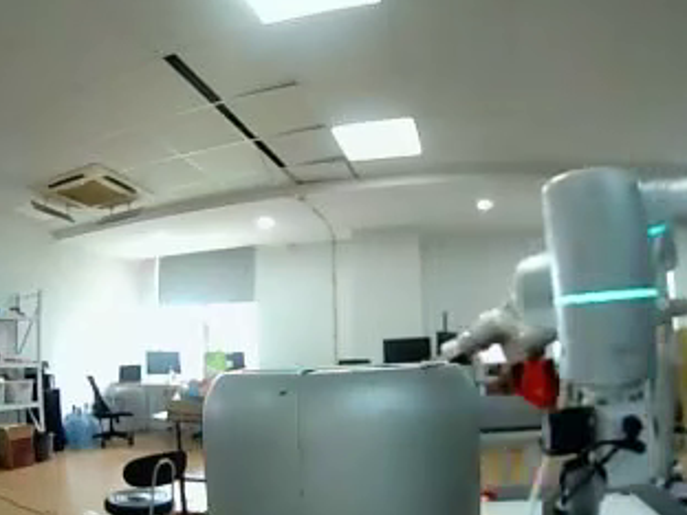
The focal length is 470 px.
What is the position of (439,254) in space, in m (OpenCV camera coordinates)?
(1.028, -0.046, 4.964)

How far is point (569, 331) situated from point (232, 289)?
200.10 inches

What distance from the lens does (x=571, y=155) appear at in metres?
3.603

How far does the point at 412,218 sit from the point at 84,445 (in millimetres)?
4458

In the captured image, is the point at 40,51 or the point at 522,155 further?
the point at 522,155

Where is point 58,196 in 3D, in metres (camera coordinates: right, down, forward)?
(-2.796, -0.689, 3.972)

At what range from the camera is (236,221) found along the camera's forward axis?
483.9cm

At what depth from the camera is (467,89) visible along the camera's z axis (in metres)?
2.796

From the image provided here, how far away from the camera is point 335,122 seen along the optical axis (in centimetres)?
324.8

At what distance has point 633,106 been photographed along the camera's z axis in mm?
2719

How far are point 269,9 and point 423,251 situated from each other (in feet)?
11.285

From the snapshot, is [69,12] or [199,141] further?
[199,141]

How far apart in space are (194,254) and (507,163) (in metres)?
3.629

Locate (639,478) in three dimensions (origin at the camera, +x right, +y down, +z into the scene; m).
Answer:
(0.261, 0.185, 0.314)

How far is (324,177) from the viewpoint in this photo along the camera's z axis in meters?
4.234

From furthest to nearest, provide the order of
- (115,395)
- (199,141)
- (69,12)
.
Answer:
(115,395) > (199,141) > (69,12)

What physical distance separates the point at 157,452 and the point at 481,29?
15.084 feet

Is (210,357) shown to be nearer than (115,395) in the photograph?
Yes

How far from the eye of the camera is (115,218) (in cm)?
466.1

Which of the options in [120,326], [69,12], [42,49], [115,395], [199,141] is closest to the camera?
[69,12]

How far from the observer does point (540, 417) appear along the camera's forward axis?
163.7cm

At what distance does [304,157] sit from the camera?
12.544ft

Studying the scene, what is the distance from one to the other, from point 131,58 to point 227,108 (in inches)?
32.06
